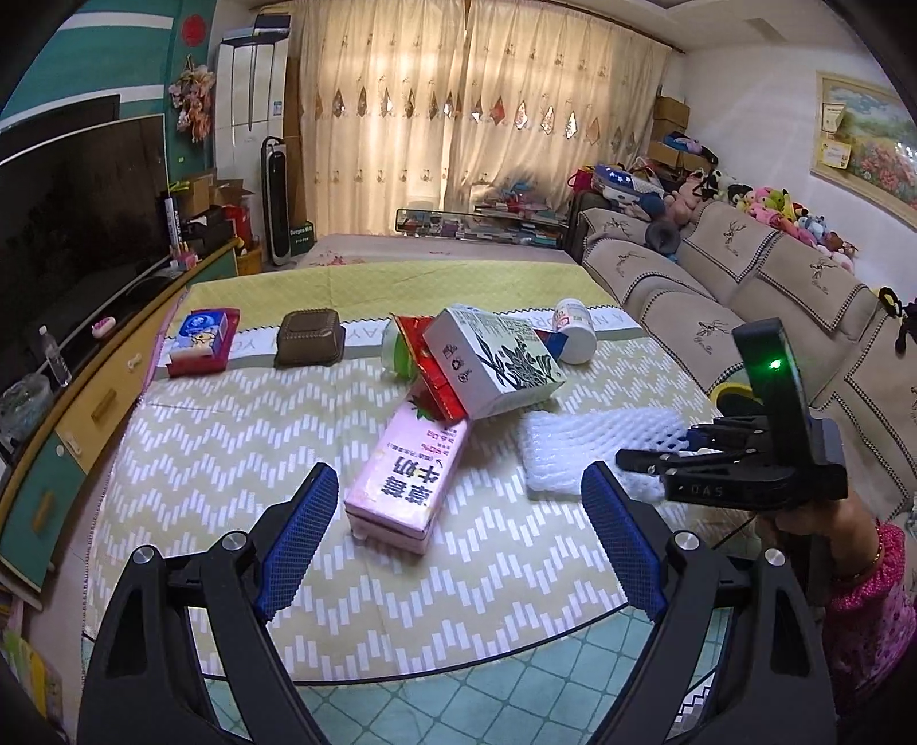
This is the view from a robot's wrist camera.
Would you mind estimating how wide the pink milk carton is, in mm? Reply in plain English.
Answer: Looks like 49 mm.
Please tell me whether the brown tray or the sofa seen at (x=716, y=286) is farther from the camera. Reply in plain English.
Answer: That's the sofa.
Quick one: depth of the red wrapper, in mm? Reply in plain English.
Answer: 235 mm, roughly.
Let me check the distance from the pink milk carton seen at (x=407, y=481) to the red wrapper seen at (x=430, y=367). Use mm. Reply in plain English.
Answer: Somewhere around 79 mm.
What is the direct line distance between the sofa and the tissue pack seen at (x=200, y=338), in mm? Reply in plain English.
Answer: My estimate is 2171 mm.
